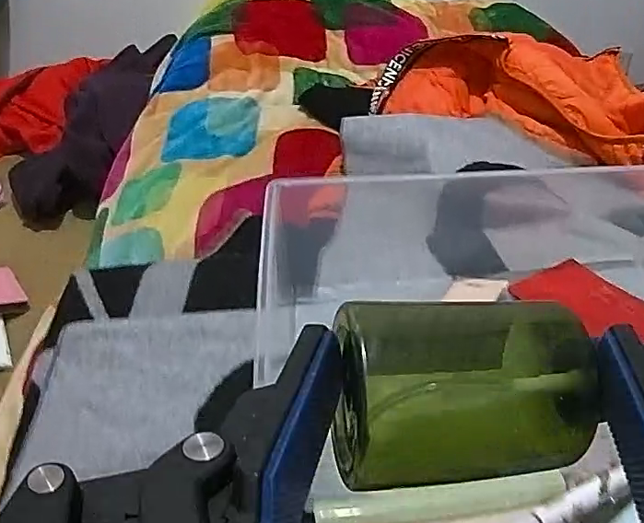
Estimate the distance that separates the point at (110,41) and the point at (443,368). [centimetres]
Looks like 188.8 centimetres.
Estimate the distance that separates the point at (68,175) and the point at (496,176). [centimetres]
Looks like 73.9 centimetres.
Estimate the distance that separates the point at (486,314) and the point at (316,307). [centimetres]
Looks like 22.2 centimetres.
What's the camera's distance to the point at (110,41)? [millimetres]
Somewhere near 1686 millimetres.
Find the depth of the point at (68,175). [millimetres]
I'd say 834 millimetres.
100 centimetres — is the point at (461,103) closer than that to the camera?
yes
